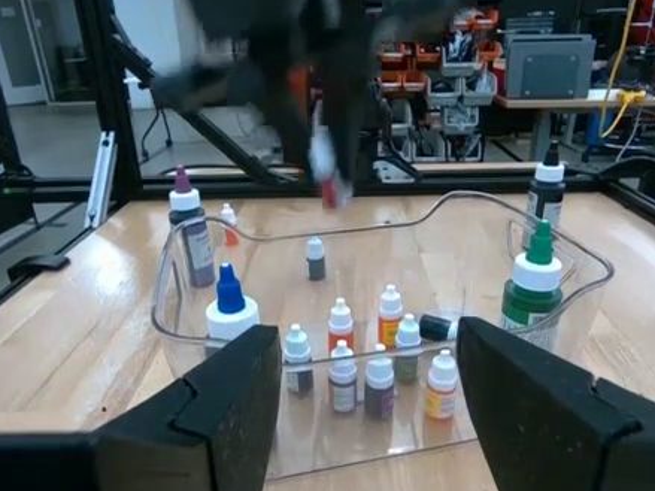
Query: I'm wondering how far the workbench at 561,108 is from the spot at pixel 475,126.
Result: It's about 351 mm.
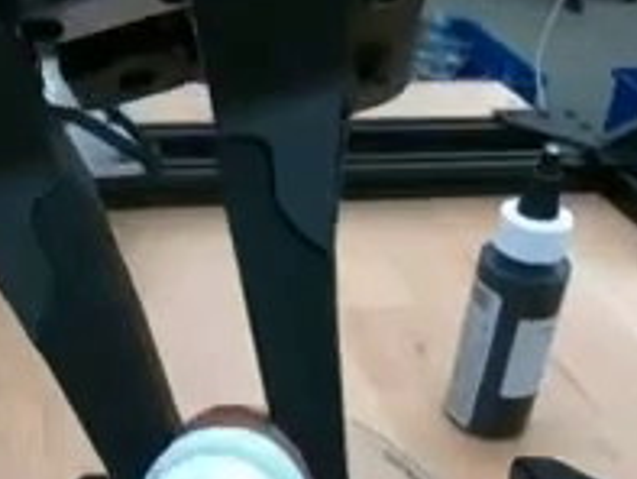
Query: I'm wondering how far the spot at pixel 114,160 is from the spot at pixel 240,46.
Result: It's about 447 mm.
